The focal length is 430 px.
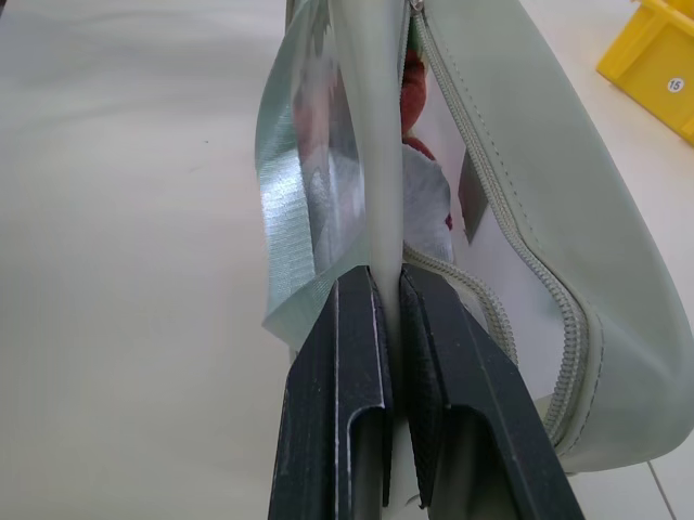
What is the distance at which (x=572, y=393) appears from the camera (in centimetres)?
8.2

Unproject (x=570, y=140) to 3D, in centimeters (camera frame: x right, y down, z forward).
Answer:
(6.4, -3.4, 11.9)

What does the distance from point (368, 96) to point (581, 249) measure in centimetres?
6.2

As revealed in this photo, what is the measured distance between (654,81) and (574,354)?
50.8 cm

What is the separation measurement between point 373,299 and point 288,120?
0.14 metres

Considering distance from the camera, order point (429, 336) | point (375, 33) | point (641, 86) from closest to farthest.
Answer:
point (429, 336), point (375, 33), point (641, 86)

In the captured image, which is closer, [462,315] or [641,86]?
[462,315]

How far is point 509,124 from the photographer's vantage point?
116 millimetres

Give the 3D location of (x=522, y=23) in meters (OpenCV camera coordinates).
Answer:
(0.056, -0.074, 0.131)

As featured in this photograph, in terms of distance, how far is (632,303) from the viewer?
95 millimetres

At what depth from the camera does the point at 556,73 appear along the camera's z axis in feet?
0.42

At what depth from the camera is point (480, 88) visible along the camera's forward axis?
0.12 m

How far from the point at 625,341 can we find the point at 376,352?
5.6 centimetres

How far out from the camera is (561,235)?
103 millimetres

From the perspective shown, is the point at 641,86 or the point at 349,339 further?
the point at 641,86

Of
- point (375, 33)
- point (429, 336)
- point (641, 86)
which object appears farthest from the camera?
point (641, 86)

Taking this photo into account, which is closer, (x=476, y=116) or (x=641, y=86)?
(x=476, y=116)

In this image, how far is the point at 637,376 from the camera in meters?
0.08

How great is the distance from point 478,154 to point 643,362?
0.06 meters

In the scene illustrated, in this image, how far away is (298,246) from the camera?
6.27 inches

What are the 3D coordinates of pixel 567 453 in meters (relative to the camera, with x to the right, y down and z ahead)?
(0.045, 0.038, 0.084)

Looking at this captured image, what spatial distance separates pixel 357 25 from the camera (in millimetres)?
94

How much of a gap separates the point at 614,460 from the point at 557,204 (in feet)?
0.20
